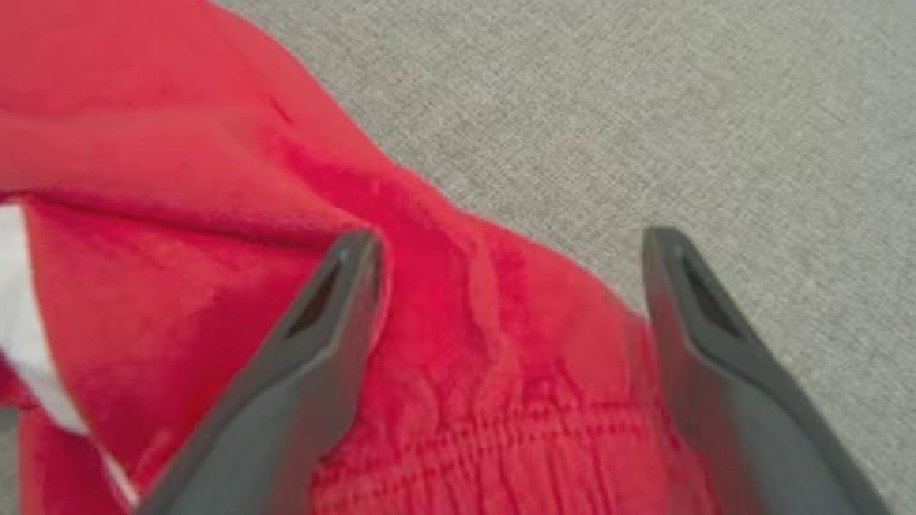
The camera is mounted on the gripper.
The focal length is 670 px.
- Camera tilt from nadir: 26 deg
